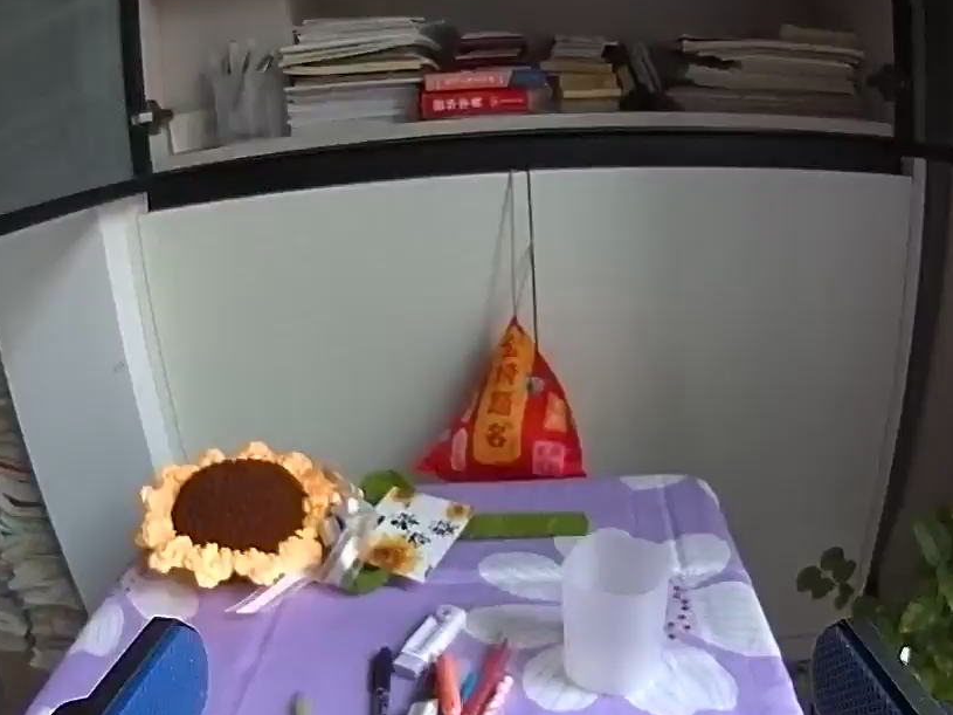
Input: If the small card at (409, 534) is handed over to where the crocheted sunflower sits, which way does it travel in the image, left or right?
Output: left
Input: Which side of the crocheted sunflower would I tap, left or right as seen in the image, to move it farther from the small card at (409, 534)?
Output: right
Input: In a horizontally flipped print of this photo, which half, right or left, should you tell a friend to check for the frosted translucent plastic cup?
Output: left
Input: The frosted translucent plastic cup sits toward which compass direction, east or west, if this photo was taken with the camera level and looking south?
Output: west
